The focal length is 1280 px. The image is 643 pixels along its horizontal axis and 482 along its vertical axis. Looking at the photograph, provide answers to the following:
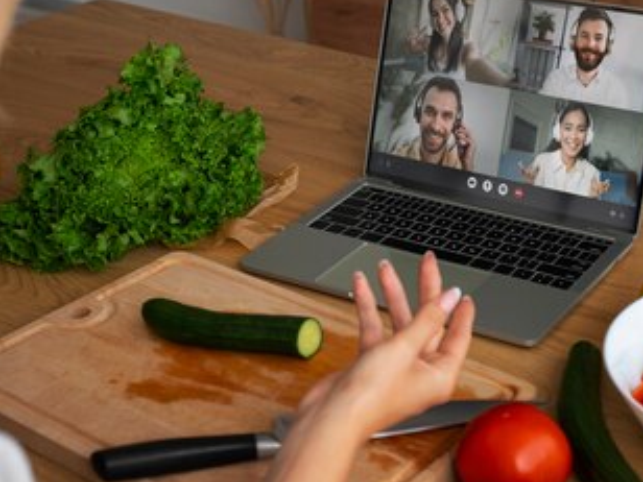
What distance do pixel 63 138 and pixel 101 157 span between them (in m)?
0.06

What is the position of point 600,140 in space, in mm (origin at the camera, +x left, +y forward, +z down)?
(-322, 1468, -116)

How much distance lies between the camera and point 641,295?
133 cm

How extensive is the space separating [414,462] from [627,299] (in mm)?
380

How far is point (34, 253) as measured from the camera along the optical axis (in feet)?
5.06

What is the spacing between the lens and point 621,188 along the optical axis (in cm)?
147

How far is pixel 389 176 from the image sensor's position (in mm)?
1650

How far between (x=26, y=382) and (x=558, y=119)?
2.18 ft

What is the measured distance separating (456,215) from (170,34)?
35.2 inches

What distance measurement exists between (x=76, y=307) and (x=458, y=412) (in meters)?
0.47

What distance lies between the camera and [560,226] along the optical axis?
1.52m

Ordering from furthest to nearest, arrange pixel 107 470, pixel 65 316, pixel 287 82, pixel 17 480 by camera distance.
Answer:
pixel 287 82, pixel 65 316, pixel 107 470, pixel 17 480

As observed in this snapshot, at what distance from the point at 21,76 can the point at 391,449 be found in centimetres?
122

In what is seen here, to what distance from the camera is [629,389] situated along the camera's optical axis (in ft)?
3.80

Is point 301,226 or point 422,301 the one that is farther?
point 301,226

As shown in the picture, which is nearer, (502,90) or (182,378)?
(182,378)

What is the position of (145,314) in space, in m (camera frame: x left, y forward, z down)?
(0.18, 1.36, 0.08)

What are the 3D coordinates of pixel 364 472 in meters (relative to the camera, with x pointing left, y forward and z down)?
(-0.04, 1.11, 0.20)

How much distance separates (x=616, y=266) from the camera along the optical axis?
4.74ft

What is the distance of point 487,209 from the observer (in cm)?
156

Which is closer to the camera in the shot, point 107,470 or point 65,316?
point 107,470

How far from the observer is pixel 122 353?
1.34m

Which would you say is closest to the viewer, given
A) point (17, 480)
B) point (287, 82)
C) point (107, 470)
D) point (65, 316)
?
point (17, 480)
